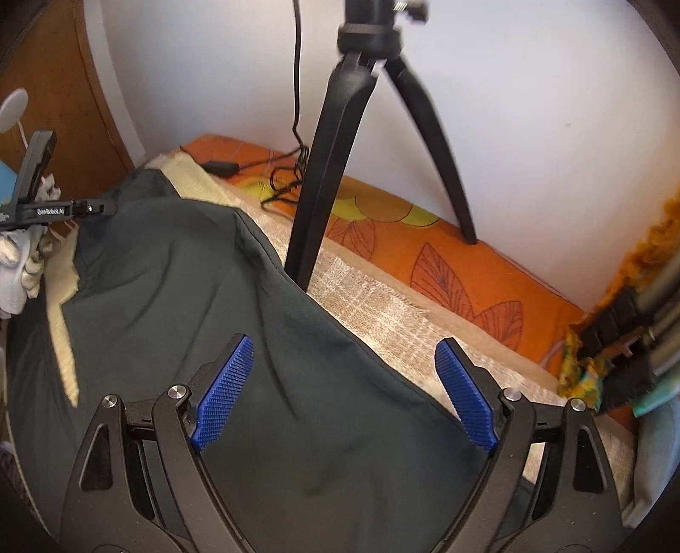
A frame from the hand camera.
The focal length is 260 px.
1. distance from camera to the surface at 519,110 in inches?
about 4.4 in
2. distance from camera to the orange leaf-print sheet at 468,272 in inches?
about 7.5 in
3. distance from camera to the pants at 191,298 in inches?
about 7.3 in
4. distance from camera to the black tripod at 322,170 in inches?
about 5.2 in
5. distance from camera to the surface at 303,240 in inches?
about 6.0 in
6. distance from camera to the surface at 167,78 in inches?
about 12.4 in
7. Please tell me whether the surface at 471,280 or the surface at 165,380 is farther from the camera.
the surface at 471,280
